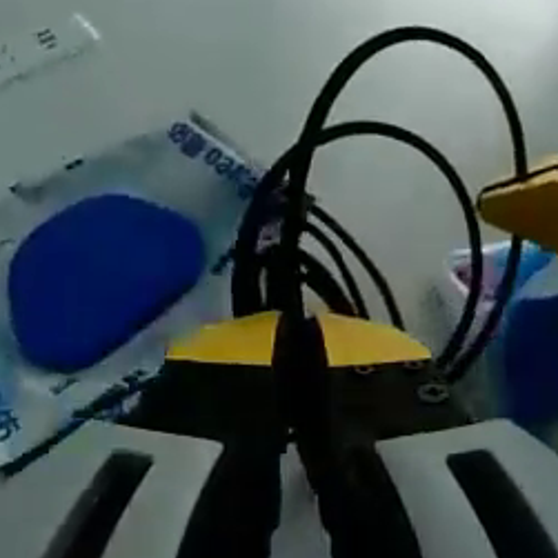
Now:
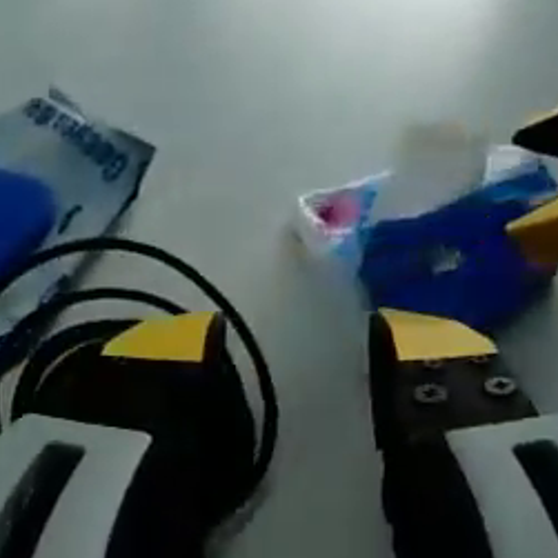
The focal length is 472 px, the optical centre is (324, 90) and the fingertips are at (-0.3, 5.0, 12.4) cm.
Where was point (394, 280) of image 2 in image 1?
[519, 354]
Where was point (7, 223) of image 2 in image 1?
[157, 261]
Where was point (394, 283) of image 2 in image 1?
[518, 357]
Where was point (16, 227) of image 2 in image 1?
[167, 267]
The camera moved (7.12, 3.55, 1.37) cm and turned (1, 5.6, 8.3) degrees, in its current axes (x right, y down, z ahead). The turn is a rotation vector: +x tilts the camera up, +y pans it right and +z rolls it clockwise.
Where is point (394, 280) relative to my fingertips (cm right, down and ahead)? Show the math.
Match in image 1: (519, 354)
Lens distortion: too large to triangulate
Depth by eye ≈ 19.3 cm
Right of the camera ≈ 3.1 cm
Down from the camera ≈ 8.3 cm
Offset = (right, down, depth) − fingertips = (3.1, 8.3, 19.3) − (-0.3, 5.0, 12.4) = (3.4, 3.3, 6.9) cm
Is that point where the fingertips would close? no
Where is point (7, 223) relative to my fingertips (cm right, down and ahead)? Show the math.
Match in image 1: (157, 261)
Lens distortion: too large to triangulate
Depth by eye ≈ 19.7 cm
Right of the camera ≈ -16.4 cm
Down from the camera ≈ 6.9 cm
Offset = (right, down, depth) − fingertips = (-16.4, 6.9, 19.7) − (-0.3, 5.0, 12.4) = (-16.1, 1.9, 7.3) cm
Is that point where the fingertips would close? no
